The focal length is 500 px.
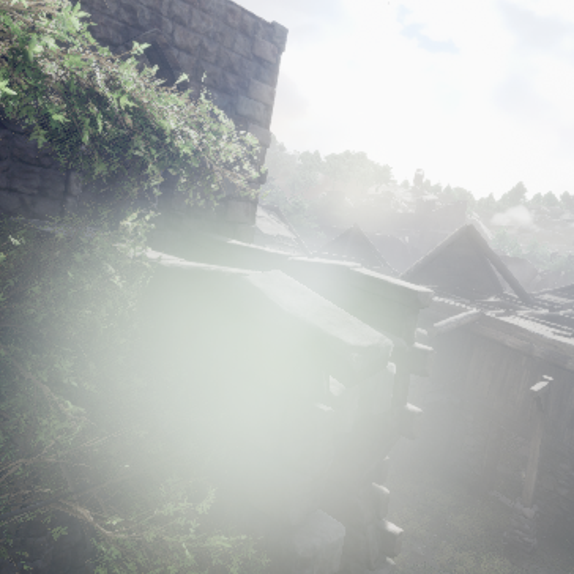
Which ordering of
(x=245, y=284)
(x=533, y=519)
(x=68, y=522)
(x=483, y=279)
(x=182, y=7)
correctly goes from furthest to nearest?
(x=483, y=279), (x=533, y=519), (x=68, y=522), (x=182, y=7), (x=245, y=284)

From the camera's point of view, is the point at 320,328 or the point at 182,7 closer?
the point at 320,328

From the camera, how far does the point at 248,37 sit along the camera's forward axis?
9.66 meters

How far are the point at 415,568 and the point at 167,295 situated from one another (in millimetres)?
11594

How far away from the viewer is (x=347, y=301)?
728 centimetres

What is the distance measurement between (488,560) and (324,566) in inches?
448

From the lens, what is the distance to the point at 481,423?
1731 cm

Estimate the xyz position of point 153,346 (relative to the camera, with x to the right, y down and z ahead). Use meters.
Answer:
(-1.20, 0.52, 4.86)

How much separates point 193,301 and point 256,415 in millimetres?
1166

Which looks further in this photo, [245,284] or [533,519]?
[533,519]

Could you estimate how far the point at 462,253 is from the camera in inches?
947

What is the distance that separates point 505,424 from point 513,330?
3085 mm

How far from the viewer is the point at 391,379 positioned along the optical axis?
511cm

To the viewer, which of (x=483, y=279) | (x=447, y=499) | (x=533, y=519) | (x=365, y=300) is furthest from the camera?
(x=483, y=279)

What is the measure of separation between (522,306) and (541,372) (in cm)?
624

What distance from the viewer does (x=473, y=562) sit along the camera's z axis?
1339cm

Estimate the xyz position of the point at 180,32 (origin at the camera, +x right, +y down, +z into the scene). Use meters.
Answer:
(-1.84, -4.48, 8.62)

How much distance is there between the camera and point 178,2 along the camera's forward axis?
846 cm

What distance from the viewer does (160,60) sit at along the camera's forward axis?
337 inches

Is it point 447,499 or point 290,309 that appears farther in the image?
point 447,499

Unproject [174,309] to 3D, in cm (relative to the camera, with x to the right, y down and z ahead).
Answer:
(-98, 18, 467)

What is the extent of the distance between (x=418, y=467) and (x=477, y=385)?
3.64 meters

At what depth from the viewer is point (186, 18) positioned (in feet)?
28.3
